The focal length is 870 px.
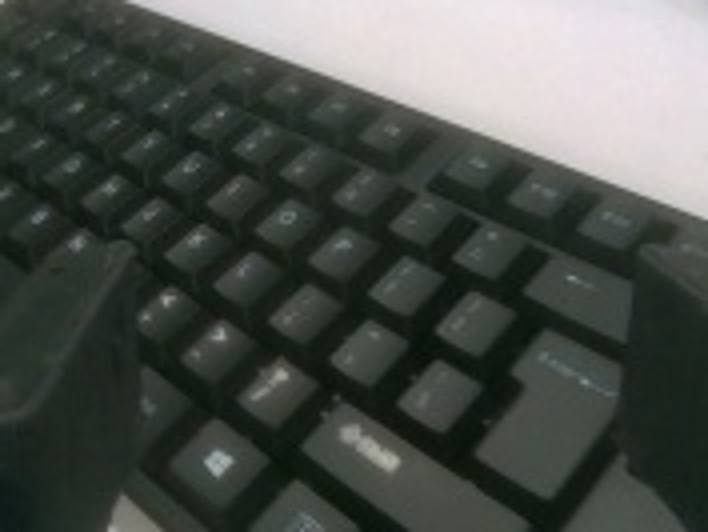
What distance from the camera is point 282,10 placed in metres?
0.333

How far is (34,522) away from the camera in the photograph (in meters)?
0.062

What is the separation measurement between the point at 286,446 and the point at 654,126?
148 millimetres

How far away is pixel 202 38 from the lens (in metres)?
0.284

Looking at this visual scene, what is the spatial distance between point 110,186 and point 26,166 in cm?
3.4

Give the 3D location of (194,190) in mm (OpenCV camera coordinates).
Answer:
(-43, -21, 233)

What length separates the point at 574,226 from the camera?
0.205 m

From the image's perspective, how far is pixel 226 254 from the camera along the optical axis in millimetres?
216

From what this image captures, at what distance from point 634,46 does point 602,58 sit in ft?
0.038

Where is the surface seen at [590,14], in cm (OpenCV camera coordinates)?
(8.0, -8.6, 30.0)

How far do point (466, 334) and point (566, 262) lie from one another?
2.9 cm

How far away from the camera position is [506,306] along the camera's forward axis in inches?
7.69

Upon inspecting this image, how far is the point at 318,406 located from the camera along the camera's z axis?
0.184m

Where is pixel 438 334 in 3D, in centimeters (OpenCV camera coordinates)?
(1.8, 1.4, 18.8)

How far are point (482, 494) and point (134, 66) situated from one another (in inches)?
7.38

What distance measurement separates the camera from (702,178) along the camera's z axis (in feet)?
0.782

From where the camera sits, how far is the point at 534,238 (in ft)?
0.683

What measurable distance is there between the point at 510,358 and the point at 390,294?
31 mm

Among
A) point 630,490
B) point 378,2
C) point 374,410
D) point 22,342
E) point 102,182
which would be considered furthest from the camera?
point 378,2

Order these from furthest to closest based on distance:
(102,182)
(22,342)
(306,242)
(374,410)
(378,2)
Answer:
(378,2) > (102,182) > (306,242) > (374,410) > (22,342)

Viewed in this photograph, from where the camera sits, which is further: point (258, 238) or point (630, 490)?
point (258, 238)

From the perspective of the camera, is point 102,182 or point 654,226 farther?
point 102,182
